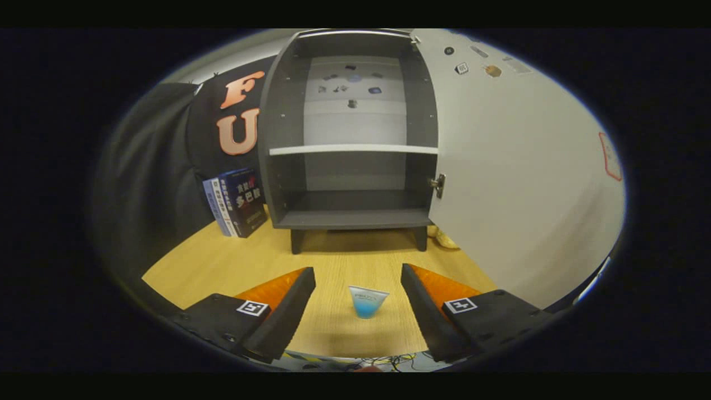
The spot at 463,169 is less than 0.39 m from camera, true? yes
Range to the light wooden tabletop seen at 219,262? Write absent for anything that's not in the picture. approximately 0.388 m
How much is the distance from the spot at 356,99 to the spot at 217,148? approximately 0.826 m
